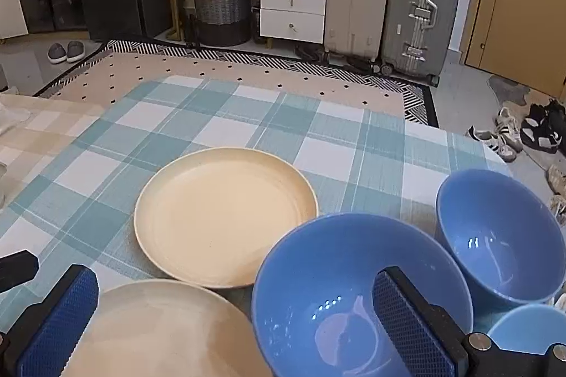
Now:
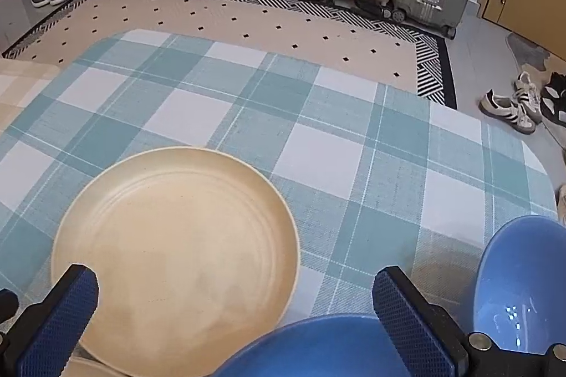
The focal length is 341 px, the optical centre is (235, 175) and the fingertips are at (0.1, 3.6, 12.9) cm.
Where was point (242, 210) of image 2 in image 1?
[274, 190]
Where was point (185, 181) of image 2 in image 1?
[231, 170]
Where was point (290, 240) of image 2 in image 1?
[311, 205]
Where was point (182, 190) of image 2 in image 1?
[229, 175]
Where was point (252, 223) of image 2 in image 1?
[281, 198]
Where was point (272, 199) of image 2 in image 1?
[295, 177]
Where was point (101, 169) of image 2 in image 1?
[165, 164]
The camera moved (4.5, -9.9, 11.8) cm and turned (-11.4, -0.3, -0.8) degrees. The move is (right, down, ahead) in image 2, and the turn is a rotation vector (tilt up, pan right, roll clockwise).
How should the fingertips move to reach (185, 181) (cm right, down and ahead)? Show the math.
Match in image 1: (231, 170)
Lens distortion: small
Corrected for the turn = (231, 170) rotated by (11.4, 0.3, 0.8) degrees = (233, 101)
Shift in y = 101 - 181 = -80 px
Pixels from centre = 101 - 175 = -74 px
Depth = (focal length * move down - pixels from centre * move ahead) / shift = (341 * (-9.9) - (-74) * 11.8) / (-80) = (-3375.9 - (-873.2)) / (-80) = -2502.7 / (-80) = 31.3 cm
Right of the camera = (x - centre x) * depth / focal length = (185 - 235) * 31.3 / 341 = -4.6 cm
Down from the camera = (y - centre y) * depth / focal length = (181 - 175) * 31.3 / 341 = 0.6 cm
From the fingertips = (right, down, depth) - fingertips = (-4.6, 0.6, 31.3) - (0.1, 3.6, 12.9) = (-4.7, -3.0, 18.4) cm
Would the fingertips close on that exact spot? no
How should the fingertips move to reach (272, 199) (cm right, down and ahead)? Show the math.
Match in image 1: (295, 177)
Lens distortion: small
Corrected for the turn = (295, 177) rotated by (11.4, 0.3, 0.8) degrees = (298, 109)
Shift in y = 109 - 199 = -90 px
Pixels from centre = 109 - 175 = -66 px
Depth = (focal length * move down - pixels from centre * move ahead) / shift = (341 * (-9.9) - (-66) * 11.8) / (-90) = (-3375.9 - (-778.8)) / (-90) = -2597.1 / (-90) = 28.9 cm
Right of the camera = (x - centre x) * depth / focal length = (272 - 235) * 28.9 / 341 = 3.1 cm
Down from the camera = (y - centre y) * depth / focal length = (199 - 175) * 28.9 / 341 = 2.0 cm
From the fingertips = (right, down, depth) - fingertips = (3.1, 2.0, 28.9) - (0.1, 3.6, 12.9) = (3.0, -1.6, 16.0) cm
Would the fingertips close on that exact spot? no
